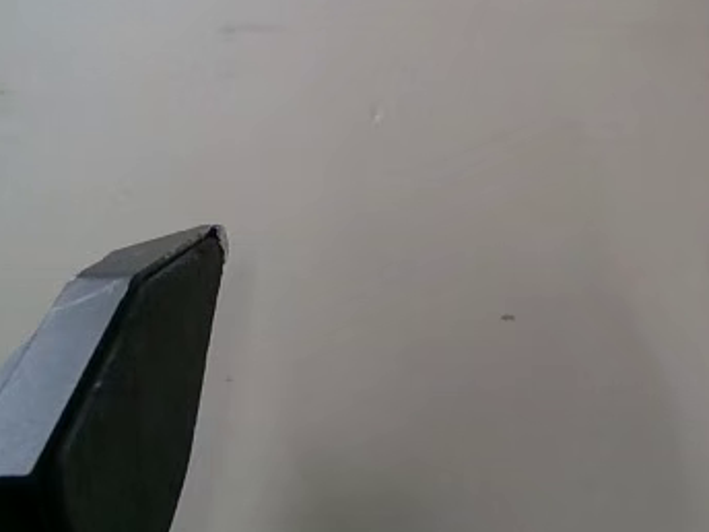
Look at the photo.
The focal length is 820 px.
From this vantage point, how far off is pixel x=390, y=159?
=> It's 14.0 cm away.
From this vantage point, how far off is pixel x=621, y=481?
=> It's 10.5 cm away.
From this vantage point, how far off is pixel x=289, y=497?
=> It's 10.3 cm away.
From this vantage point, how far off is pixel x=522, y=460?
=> It's 10.8 cm away.
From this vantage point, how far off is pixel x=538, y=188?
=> It's 13.4 cm away.
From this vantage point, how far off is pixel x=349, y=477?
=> It's 10.5 cm away.
